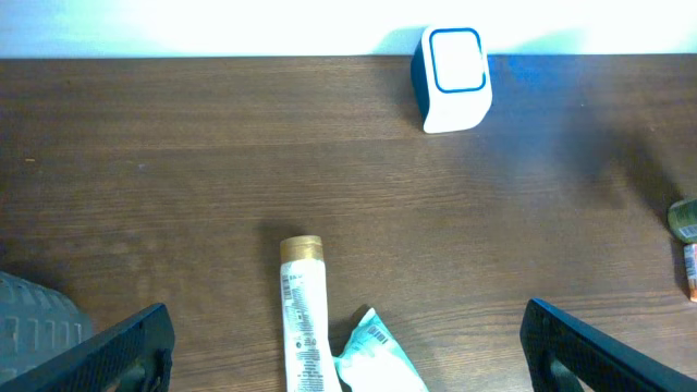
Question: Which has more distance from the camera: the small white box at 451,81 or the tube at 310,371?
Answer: The small white box.

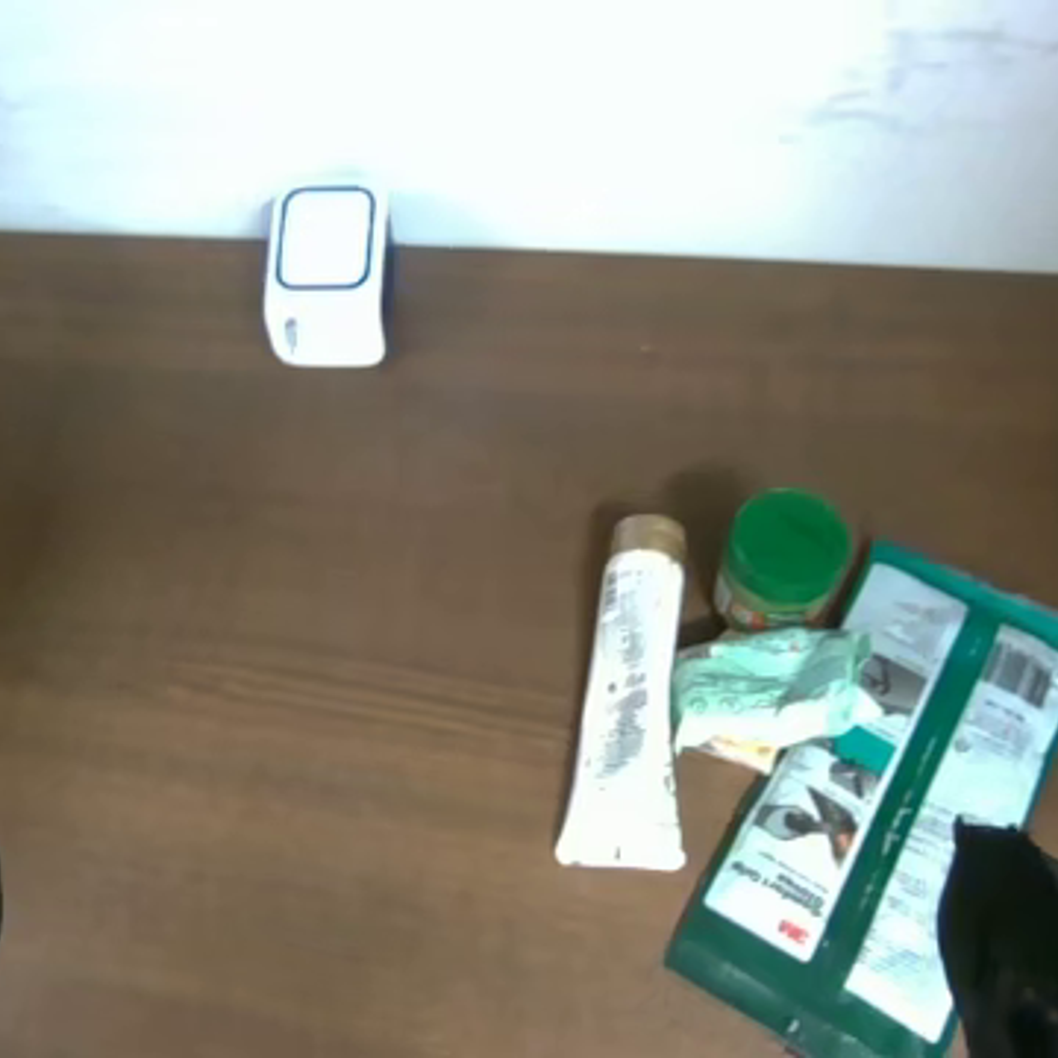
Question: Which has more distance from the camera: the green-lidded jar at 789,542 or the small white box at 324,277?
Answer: The small white box.

